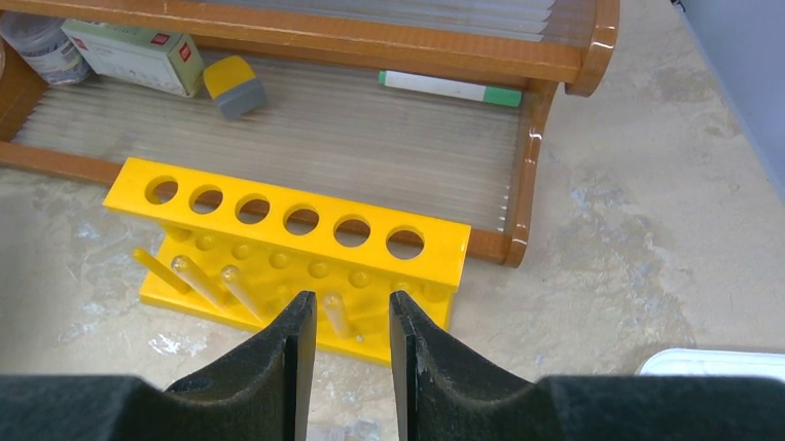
forward gap from the gripper tips along the gripper's axis to the yellow holed rack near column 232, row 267 (inches)	2.9
the yellow holed rack side relative to gripper (left/right)	left
